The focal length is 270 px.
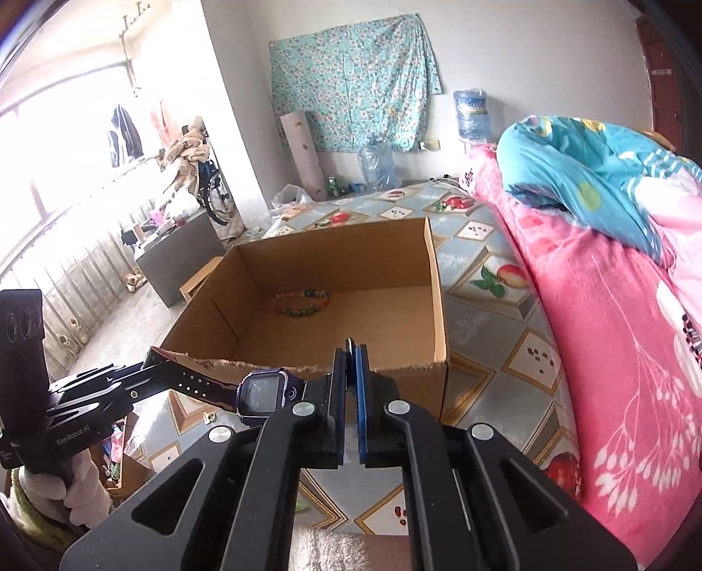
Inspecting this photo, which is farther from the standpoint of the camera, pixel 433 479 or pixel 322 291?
pixel 322 291

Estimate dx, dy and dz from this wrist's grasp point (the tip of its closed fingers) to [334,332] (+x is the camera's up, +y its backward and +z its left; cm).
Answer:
(-2.0, -23.4, 2.0)

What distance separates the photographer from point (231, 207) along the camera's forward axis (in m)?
2.143

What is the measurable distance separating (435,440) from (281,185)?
7.346ft

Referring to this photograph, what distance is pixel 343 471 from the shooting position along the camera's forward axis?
0.219 meters

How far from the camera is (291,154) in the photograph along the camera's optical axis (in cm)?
208.0

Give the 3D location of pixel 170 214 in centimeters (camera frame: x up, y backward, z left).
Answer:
(52.8, -152.8, 123.5)

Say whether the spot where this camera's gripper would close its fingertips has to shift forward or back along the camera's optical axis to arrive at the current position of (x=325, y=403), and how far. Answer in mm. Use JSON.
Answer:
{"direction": "back", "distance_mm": 44}

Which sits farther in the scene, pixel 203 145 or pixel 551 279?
pixel 203 145

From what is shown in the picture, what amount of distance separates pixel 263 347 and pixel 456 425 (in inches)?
10.84

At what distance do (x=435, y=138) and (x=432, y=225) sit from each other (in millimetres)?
1743

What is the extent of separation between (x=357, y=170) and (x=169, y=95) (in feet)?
6.631

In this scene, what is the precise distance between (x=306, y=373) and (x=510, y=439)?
19.1 cm

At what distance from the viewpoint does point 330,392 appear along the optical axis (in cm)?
9.0

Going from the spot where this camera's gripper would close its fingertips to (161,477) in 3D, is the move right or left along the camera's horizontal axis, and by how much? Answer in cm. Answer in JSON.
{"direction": "left", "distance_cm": 4.9}

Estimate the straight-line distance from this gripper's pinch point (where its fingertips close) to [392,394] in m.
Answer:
0.042

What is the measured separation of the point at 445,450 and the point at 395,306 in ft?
1.046

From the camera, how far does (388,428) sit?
0.074 metres

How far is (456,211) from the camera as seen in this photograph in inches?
21.05

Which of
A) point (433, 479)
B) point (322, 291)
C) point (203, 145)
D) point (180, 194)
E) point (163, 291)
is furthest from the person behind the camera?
point (203, 145)

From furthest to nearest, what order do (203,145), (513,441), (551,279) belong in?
(203,145) > (551,279) > (513,441)

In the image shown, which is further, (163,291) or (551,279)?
(163,291)

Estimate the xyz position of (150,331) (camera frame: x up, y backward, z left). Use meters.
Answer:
(-0.250, -1.326, 1.217)

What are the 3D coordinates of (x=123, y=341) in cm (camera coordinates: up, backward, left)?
(-34.2, -132.9, 151.6)

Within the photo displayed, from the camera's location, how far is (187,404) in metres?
0.314

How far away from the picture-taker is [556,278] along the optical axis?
291 mm

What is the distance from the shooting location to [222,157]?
1.671 meters
